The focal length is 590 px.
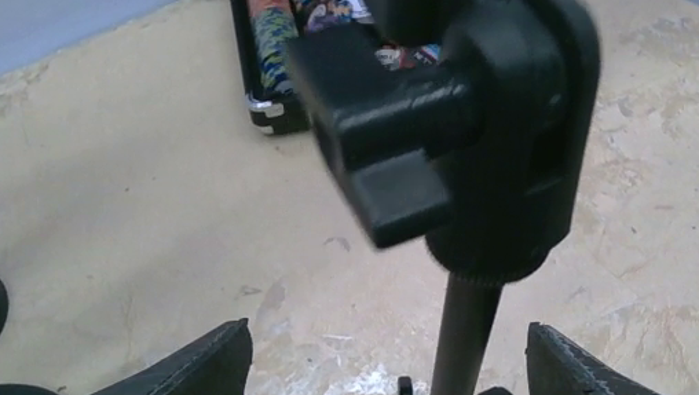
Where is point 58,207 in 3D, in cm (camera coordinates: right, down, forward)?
(-21.5, 0.8, 46.8)

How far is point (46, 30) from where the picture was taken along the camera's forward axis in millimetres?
617

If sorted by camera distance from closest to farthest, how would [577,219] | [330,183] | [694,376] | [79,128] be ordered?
[694,376]
[577,219]
[330,183]
[79,128]

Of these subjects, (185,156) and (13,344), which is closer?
(13,344)

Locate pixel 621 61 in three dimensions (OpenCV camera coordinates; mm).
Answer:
(257, -129, 542)

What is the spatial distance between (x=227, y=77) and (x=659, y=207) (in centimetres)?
38.7

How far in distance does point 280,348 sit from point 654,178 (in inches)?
12.18

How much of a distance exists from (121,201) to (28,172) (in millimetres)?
89

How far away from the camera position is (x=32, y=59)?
0.624 m

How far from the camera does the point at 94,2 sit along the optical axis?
0.631 metres

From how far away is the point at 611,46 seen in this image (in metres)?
0.558

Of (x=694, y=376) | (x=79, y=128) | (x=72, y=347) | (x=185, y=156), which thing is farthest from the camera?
(x=79, y=128)

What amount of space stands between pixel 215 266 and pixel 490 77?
1.147 ft

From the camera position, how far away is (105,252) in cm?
43.3

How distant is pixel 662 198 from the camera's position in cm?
42.5

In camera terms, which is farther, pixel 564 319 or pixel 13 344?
pixel 13 344

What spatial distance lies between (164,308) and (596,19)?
49.1 cm

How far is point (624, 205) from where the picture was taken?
1.387 feet

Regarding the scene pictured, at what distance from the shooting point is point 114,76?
1.887ft

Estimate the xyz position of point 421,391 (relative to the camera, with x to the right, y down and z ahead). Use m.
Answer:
(0.043, 0.115, 0.340)

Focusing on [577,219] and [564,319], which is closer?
[564,319]

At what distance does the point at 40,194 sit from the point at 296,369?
257mm

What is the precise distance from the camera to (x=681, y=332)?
0.349m
